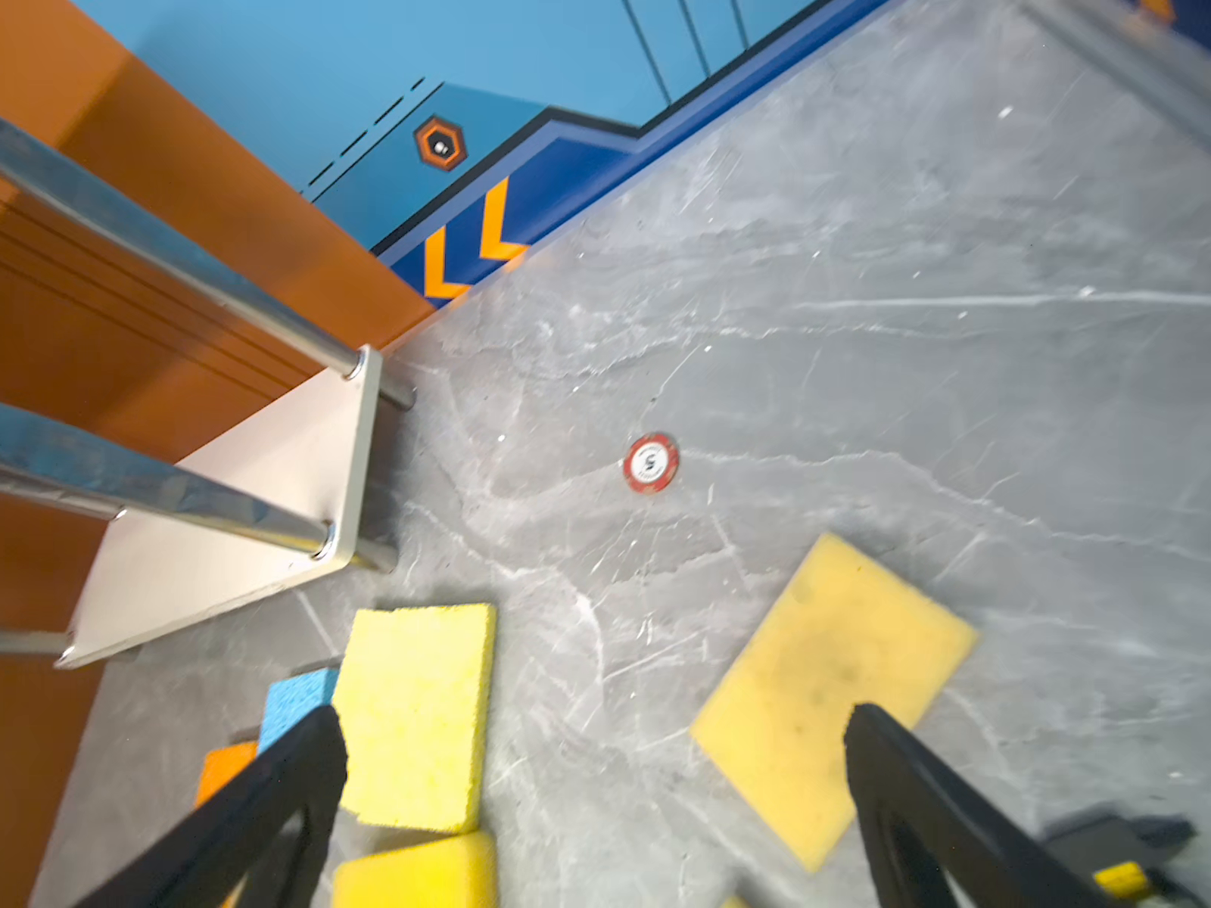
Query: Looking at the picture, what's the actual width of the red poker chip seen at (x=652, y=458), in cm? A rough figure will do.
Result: 4 centimetres
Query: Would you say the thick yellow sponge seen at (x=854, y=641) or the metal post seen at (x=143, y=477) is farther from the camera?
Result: the metal post
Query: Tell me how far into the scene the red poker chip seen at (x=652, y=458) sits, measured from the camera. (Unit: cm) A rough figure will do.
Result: 34 centimetres
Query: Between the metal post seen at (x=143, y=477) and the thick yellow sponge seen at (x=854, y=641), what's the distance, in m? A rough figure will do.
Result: 0.40 metres
